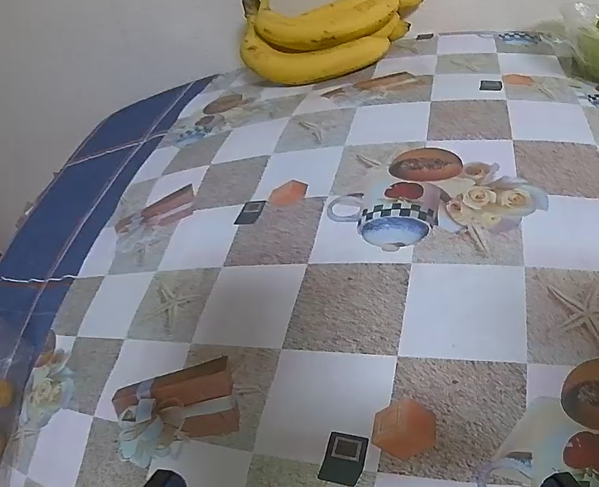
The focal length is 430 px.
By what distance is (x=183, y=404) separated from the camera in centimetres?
23.1

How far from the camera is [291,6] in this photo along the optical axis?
504 mm

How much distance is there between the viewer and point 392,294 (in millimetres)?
233

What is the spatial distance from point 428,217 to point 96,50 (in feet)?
2.12

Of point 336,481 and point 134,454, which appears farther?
point 134,454

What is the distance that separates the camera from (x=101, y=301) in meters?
0.33

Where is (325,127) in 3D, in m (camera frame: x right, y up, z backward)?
(0.021, 0.105, -0.373)

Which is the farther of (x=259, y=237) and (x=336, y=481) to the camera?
(x=259, y=237)

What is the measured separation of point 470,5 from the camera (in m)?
0.43

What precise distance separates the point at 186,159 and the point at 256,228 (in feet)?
0.55

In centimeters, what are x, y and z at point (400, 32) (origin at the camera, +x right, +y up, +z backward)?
(11.2, 27.1, -47.5)

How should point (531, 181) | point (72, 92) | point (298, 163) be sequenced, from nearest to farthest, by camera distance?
1. point (531, 181)
2. point (298, 163)
3. point (72, 92)

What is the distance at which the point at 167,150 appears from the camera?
0.47 meters

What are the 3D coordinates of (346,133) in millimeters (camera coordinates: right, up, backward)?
(37, 96, -357)

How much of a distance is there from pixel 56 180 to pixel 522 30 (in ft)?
2.25

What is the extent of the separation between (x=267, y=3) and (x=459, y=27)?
0.759 ft

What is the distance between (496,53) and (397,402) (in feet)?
1.30

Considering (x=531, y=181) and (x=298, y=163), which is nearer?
(x=531, y=181)

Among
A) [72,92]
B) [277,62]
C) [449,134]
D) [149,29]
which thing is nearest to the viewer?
[449,134]

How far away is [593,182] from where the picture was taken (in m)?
0.24

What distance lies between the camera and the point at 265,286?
271 millimetres

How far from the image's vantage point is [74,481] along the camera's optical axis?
22.4cm

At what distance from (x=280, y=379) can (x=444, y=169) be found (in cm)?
18.4
